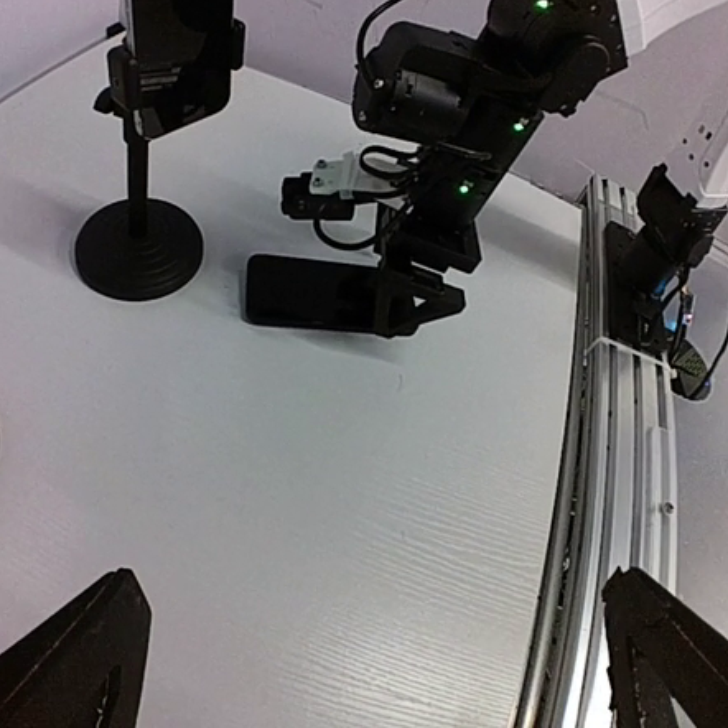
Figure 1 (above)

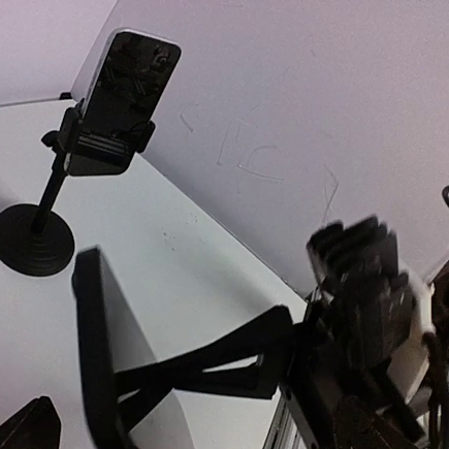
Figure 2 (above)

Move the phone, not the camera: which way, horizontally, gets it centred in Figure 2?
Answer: right
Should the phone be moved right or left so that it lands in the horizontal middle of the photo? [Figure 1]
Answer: right
